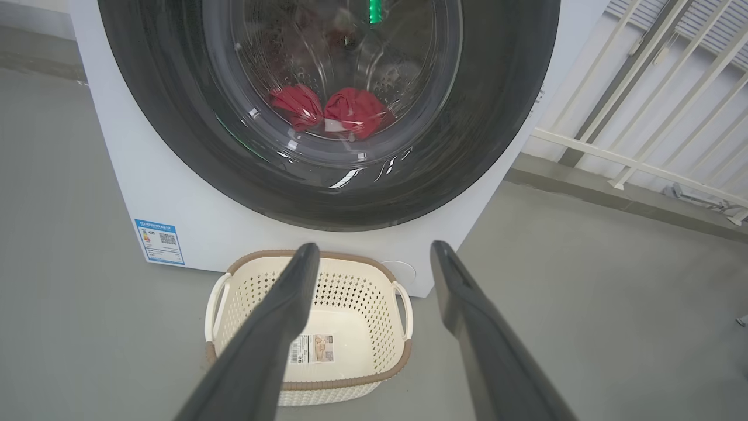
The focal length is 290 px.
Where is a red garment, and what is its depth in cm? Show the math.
Location: (294, 98)
Edge pixels: (282, 87), (316, 124)
Size in pixels = sqrt((316 - 282)**2 + (124 - 87)**2) = 50 px
Actual size ~ 7.7 cm
Depth = focal length * actual size / size in pixels = 290 * 7.7 / 50 = 44.7 cm
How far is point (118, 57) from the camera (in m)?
0.303
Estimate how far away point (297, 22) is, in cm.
40.0
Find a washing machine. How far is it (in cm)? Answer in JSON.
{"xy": [320, 121], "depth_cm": 48.4}
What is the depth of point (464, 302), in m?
0.073
